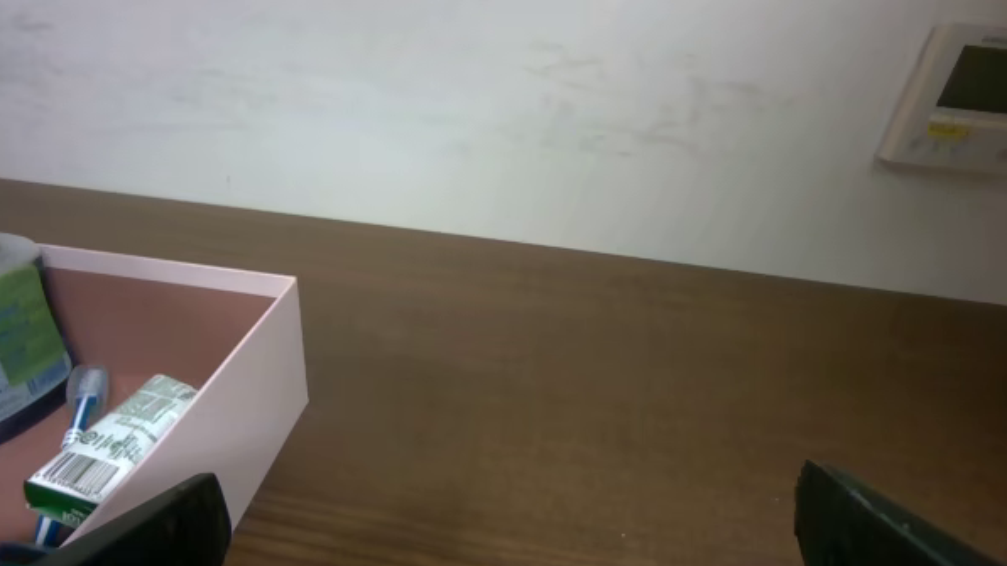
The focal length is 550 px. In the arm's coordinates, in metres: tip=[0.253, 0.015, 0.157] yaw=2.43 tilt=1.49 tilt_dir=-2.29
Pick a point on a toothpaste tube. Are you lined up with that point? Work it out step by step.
Toothpaste tube: pixel (83, 473)
Where the gripper would land if lowered vertically: below the picture
Gap right in the picture ≈ -0.171 m
Gap up in the picture ≈ 0.108 m
Picture right, in the arm's axes = (cos(yaw), sin(yaw)) = (cos(2.43), sin(2.43)) = (-0.757, 0.653)
Picture up, in the arm's axes = (-sin(yaw), cos(yaw)) = (-0.653, -0.757)
Move = gap right · picture right + gap up · picture up = -0.171 · (-0.757, 0.653) + 0.108 · (-0.653, -0.757) = (0.059, -0.193) m
New position = tip + move = (0.253, 0.015) + (0.059, -0.193) = (0.312, -0.178) m
Length of the move = √(0.059² + (-0.193)²) = 0.202 m
Lined up (within 0.02 m)? 0.202 ≥ 0.02, so no
